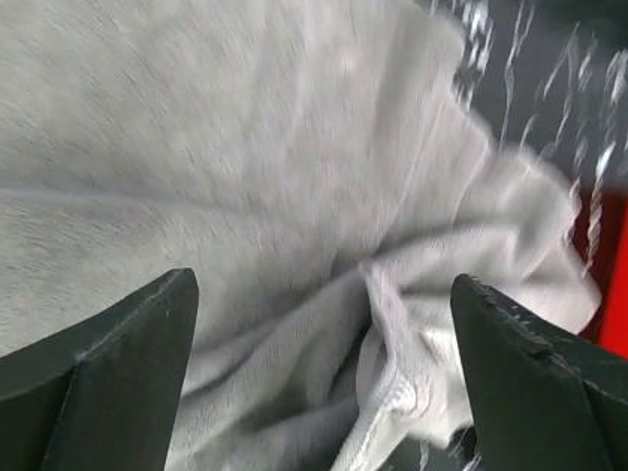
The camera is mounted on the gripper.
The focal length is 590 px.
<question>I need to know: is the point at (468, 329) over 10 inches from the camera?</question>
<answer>No</answer>
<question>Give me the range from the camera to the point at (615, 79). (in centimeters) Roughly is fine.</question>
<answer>51</answer>
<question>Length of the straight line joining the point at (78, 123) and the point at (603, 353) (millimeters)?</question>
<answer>236</answer>
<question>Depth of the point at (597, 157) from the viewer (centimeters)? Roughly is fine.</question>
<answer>50</answer>
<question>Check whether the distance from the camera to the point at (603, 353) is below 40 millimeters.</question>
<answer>No</answer>
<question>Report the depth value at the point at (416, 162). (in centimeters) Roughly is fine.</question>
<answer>38</answer>
